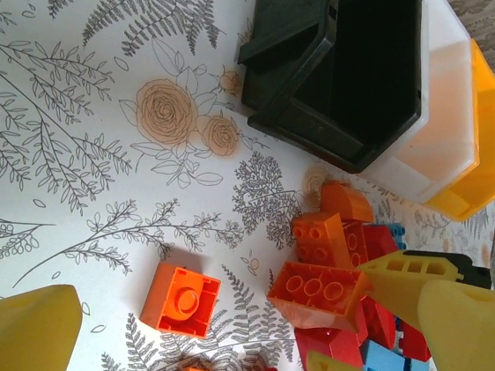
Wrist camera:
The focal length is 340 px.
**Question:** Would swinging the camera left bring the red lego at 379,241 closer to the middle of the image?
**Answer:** No.

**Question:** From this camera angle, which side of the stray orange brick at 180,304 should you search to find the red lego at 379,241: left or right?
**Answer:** Right.

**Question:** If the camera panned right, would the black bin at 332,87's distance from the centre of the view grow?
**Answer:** No.

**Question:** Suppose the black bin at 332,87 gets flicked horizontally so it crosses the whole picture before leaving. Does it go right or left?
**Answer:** Left.

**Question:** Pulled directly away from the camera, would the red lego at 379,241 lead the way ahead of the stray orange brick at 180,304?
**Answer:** Yes.

